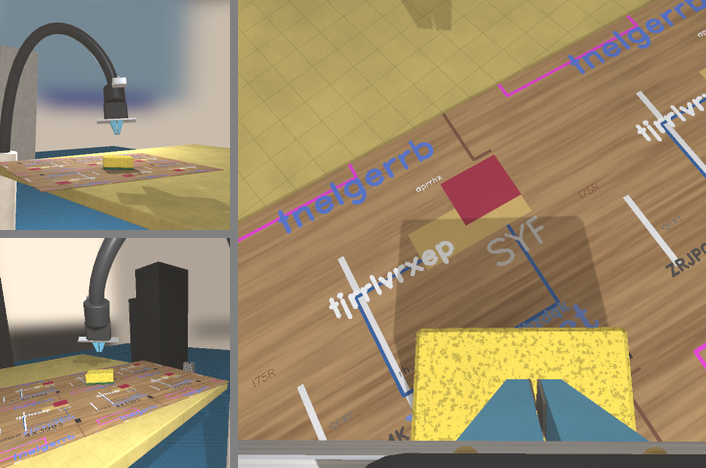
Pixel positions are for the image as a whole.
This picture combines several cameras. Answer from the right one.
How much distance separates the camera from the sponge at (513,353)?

21.1 centimeters

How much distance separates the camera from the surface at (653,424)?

22.9 centimeters

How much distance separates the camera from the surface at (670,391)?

23.3 centimeters

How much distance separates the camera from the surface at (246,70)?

32.6 centimeters

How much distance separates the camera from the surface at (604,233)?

26.3 centimeters

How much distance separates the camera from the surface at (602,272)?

25.6 centimeters

